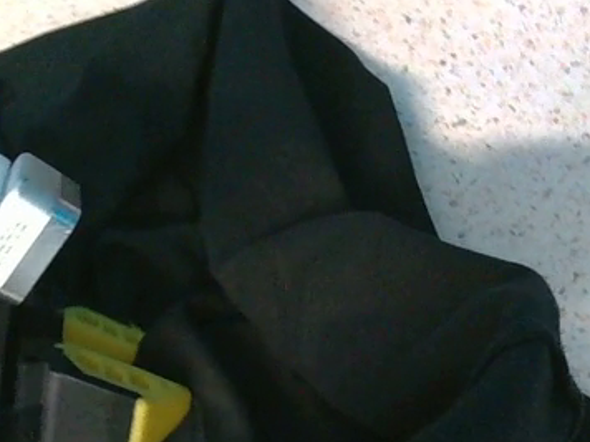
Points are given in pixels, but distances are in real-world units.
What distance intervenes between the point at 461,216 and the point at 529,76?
0.08 meters

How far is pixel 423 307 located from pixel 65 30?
35.3cm

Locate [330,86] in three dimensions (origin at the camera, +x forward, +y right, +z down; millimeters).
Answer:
(355, 19, -71)

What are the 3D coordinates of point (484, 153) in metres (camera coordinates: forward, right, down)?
(0.326, 0.094, -0.033)

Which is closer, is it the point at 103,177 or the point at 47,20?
the point at 103,177

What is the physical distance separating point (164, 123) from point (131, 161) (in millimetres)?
29

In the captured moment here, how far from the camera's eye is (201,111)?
37.9 centimetres

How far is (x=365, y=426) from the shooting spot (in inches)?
9.74

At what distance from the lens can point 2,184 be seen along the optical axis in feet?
0.72

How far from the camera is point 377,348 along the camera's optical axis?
24.7cm

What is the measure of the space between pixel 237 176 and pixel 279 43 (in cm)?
8.4

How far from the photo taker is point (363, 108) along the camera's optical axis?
0.34 meters

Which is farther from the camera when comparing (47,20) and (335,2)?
(47,20)

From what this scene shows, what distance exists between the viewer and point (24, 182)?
8.50 inches

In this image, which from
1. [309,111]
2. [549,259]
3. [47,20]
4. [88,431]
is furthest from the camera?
[47,20]

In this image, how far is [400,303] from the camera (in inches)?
9.74

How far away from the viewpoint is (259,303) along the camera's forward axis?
28.8 cm

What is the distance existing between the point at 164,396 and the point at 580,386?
175mm

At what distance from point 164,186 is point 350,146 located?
0.11m

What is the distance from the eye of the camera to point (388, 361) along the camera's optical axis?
242mm

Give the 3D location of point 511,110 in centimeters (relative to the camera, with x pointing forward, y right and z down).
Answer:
(32.9, 10.7, -5.5)

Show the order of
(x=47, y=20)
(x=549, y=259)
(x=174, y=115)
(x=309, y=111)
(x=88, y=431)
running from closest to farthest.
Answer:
(x=88, y=431) < (x=549, y=259) < (x=309, y=111) < (x=174, y=115) < (x=47, y=20)

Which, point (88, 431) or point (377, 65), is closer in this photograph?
point (88, 431)
